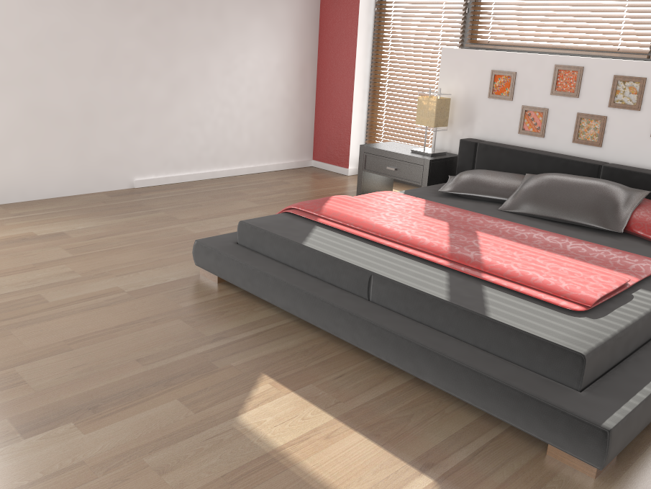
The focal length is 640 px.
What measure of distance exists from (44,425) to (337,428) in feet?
3.03

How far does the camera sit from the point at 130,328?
2.71 m

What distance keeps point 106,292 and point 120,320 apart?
33 centimetres

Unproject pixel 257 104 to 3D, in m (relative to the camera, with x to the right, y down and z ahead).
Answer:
(-0.60, -1.24, 5.67)

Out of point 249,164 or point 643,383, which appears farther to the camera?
point 249,164

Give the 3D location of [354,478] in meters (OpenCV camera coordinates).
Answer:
(0.09, 0.68, 1.86)

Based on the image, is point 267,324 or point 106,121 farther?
point 106,121

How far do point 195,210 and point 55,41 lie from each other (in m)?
1.47

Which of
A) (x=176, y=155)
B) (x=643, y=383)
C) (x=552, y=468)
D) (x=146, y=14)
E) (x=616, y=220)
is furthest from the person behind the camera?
(x=176, y=155)

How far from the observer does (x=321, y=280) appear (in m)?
2.86

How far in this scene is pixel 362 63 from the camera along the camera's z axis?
18.8 ft

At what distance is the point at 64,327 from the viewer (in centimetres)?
269

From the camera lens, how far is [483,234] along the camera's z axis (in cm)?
315

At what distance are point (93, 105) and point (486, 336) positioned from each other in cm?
355

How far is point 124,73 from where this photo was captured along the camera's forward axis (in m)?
4.75

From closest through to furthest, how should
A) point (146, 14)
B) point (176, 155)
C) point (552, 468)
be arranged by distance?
1. point (552, 468)
2. point (146, 14)
3. point (176, 155)

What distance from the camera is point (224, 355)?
253cm

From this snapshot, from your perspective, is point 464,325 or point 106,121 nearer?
point 464,325

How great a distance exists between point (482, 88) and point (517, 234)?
6.15 ft

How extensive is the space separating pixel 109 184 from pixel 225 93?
1.25 meters

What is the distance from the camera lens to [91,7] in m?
4.47

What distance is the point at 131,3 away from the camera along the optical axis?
4.65 metres

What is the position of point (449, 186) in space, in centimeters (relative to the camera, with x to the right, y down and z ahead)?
(79, -37, 403)
